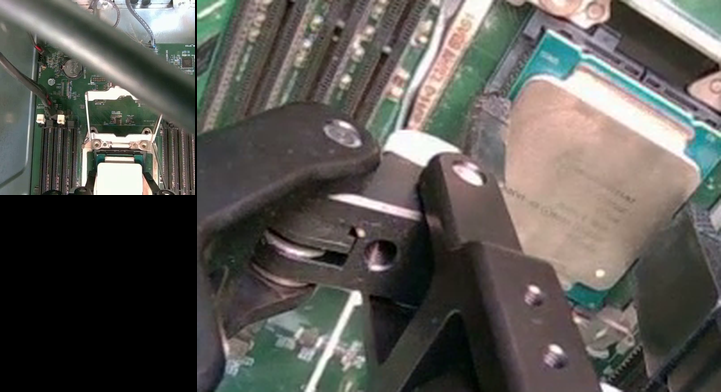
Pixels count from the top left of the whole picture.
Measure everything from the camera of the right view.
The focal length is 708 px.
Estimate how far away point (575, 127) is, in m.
0.143
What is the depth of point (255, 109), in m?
0.149
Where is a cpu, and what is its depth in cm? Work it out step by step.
Pixel: (597, 165)
Opposite edges: (509, 96), (662, 227)
Span in the image = √((662 - 509)² + (227 - 96)²) = 201 px
Real span ≈ 4.4 cm
Depth = focal length × real span / span in the image = 708 × 4.4 / 201 = 15.5 cm
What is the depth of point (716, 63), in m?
0.142
